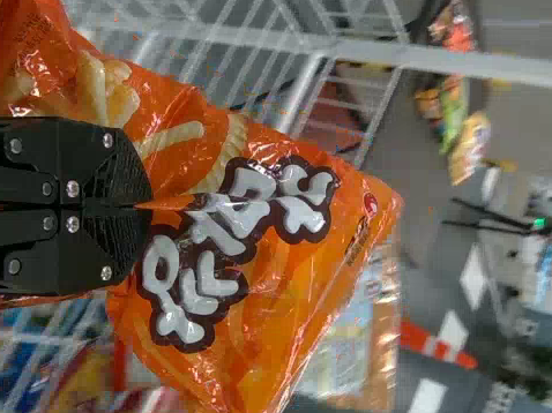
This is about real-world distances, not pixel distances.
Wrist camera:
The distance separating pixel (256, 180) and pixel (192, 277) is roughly 4.5 cm.
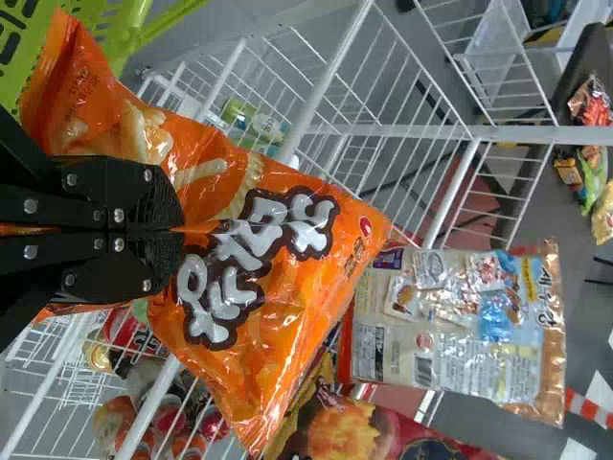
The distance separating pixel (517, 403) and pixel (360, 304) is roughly 17.3 cm.
